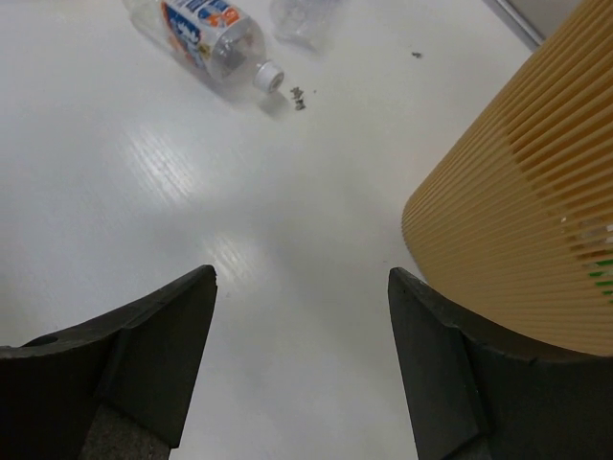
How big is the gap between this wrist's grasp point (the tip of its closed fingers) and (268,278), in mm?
222

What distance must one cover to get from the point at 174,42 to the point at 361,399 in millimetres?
402

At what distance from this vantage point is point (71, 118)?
380 mm

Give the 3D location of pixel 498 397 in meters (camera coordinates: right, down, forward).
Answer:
(0.030, 0.027, 0.060)

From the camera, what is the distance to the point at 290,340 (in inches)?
13.89

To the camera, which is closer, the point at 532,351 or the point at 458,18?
the point at 532,351

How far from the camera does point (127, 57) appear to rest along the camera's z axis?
16.05 inches

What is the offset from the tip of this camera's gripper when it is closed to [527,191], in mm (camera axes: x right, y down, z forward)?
(125, -39, 60)

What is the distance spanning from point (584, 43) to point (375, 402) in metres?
0.313

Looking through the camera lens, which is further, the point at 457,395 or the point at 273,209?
the point at 273,209

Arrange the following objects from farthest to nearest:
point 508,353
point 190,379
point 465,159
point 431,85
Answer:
1. point 431,85
2. point 465,159
3. point 190,379
4. point 508,353

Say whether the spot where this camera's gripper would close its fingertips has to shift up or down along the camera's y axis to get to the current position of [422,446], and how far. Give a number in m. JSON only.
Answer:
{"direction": "down", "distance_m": 0.041}

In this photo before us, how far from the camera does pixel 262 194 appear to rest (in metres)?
0.388

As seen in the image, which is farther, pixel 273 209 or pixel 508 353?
pixel 273 209

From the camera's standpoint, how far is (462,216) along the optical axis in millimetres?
280

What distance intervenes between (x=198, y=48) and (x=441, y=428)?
15.28 inches

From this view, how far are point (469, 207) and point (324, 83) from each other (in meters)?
0.248

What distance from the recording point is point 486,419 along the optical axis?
0.065 metres

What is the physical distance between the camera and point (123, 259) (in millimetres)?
350

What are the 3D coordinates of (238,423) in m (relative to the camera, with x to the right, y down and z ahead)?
(-0.067, 0.172, 0.328)

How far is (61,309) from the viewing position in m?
0.331

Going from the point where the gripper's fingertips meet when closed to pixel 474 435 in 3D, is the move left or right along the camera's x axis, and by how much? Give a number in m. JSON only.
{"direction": "right", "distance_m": 0.036}

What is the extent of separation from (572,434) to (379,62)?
0.468 meters

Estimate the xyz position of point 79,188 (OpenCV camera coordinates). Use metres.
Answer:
(-0.229, -0.038, 0.362)

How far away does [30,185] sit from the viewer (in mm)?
356

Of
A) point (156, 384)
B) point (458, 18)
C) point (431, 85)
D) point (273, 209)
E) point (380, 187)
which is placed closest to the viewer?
point (156, 384)

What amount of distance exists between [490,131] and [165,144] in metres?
0.308
